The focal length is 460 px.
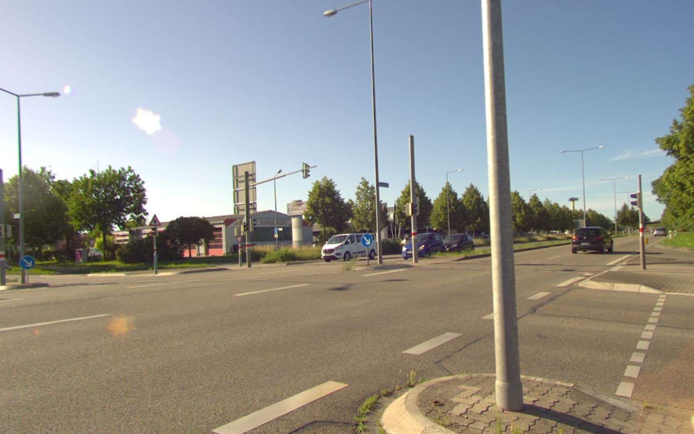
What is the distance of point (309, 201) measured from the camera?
165 ft

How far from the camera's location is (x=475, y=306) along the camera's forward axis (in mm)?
9776

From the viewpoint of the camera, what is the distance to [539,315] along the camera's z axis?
8.47 meters

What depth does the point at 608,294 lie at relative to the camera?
11104 millimetres

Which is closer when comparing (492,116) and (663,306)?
(492,116)

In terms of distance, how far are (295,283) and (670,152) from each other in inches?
1124

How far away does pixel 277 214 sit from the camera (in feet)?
208

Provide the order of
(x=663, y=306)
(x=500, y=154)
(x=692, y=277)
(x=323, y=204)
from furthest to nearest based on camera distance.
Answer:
(x=323, y=204) → (x=692, y=277) → (x=663, y=306) → (x=500, y=154)

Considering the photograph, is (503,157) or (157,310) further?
(157,310)

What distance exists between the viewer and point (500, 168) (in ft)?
11.4

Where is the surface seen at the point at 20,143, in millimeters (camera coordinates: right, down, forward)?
(-14709, -3225, 20959)

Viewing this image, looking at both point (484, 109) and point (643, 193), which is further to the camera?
point (643, 193)

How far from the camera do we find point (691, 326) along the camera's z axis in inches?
288

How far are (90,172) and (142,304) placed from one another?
158 ft

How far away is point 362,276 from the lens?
687 inches

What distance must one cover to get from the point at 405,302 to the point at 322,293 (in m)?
2.81

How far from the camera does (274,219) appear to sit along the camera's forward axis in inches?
2478

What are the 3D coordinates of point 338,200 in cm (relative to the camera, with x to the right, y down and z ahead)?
(-98, -176, 5015)

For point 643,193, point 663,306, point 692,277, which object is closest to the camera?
point 663,306

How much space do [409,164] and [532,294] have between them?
12637 millimetres

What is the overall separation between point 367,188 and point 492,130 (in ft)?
181

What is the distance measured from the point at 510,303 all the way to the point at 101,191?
5455cm

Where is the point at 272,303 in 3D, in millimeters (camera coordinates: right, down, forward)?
(-1739, 1980, 10861)
